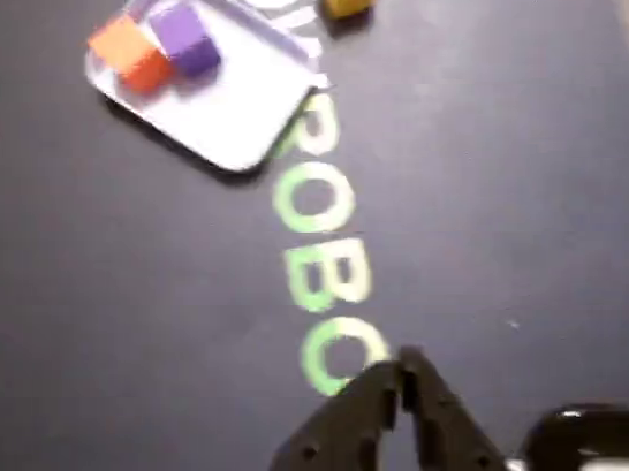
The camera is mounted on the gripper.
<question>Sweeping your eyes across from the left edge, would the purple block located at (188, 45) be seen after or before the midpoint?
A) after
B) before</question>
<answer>B</answer>
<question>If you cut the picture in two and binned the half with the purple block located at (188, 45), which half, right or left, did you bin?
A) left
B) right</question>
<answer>A</answer>
